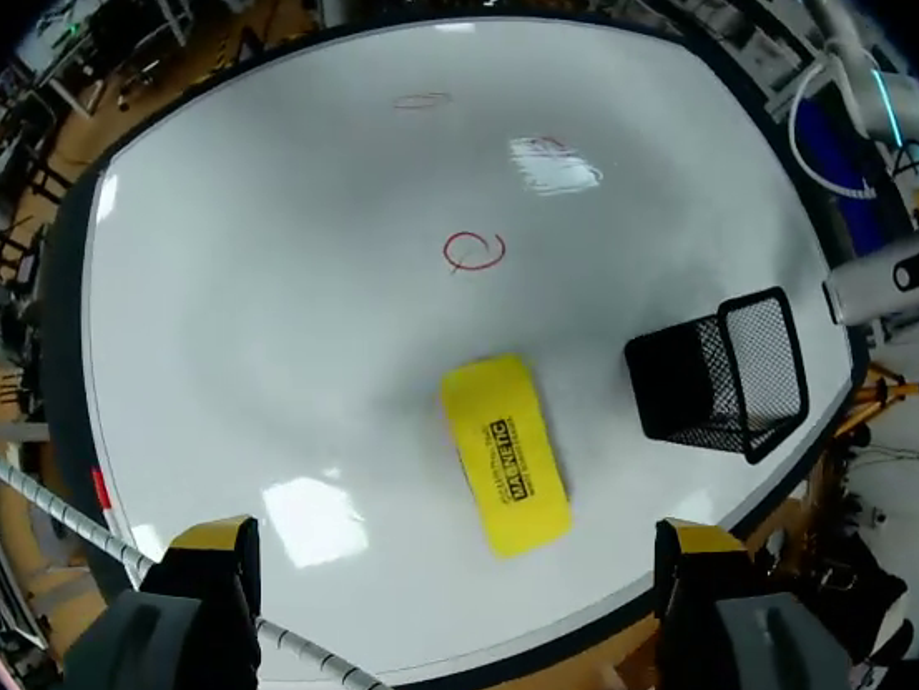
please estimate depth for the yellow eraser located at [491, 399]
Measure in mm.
187mm, roughly.
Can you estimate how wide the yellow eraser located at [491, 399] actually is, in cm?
Around 4.9cm across.
